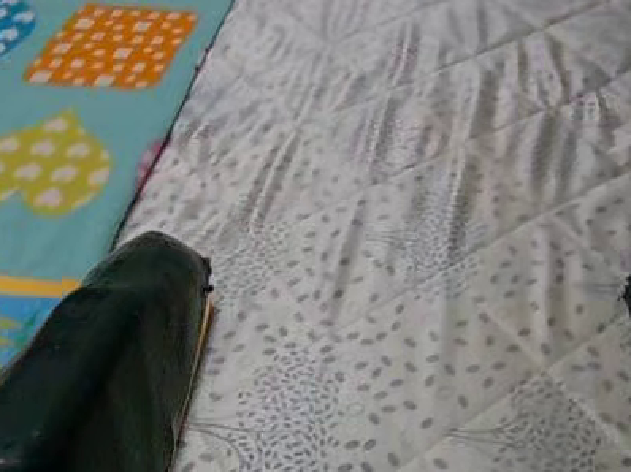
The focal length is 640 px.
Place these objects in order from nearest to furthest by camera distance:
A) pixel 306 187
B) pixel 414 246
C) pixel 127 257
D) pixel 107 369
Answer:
pixel 107 369 → pixel 127 257 → pixel 414 246 → pixel 306 187

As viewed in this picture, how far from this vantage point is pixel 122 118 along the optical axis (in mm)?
578

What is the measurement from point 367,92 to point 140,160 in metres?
0.21

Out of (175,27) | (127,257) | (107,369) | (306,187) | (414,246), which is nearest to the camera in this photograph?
(107,369)

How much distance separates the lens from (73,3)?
706mm

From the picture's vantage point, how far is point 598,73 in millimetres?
596

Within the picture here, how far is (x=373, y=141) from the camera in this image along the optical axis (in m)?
0.55

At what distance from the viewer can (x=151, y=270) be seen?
0.09 metres

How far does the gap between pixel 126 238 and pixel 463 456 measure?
11.32 inches

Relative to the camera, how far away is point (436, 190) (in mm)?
506

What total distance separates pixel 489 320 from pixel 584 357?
6.5 centimetres

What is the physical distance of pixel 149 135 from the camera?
22.08 inches

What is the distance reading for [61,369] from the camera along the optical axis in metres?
0.07

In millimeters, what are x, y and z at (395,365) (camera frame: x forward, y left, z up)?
(410, -52, -83)

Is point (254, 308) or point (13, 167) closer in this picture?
point (254, 308)

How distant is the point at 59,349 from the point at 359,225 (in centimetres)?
42.3

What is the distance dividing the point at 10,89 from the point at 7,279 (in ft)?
0.77

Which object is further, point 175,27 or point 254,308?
point 175,27

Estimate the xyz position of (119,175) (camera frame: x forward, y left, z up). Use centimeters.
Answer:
(53.1, 15.7, 4.9)

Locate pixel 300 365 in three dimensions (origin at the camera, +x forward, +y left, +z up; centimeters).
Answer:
(41.4, 0.9, -8.3)

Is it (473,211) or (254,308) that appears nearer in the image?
(254,308)

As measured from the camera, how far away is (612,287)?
1.438 ft

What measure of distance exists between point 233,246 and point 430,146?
0.19 metres
